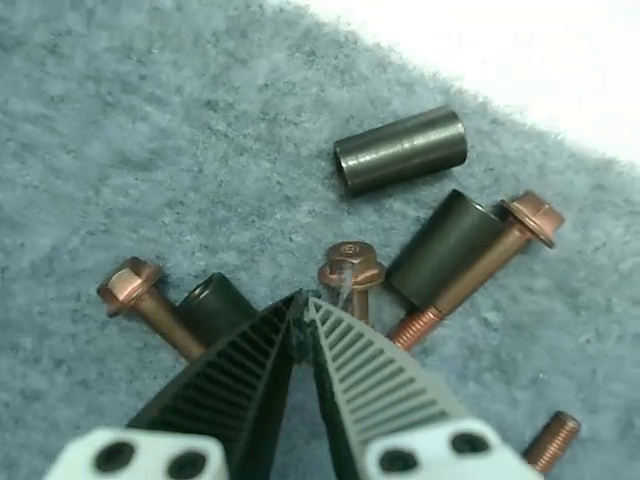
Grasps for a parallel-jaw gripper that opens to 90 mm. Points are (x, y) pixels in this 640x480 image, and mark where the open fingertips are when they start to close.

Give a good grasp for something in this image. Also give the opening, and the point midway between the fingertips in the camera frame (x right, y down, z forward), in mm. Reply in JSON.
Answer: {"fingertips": [[278, 197], [509, 102]], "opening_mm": 76, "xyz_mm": [23, -27, 138]}

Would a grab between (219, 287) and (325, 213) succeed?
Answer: No

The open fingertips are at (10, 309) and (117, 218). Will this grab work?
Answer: No

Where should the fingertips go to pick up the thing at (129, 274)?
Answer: [[83, 243], [267, 341]]

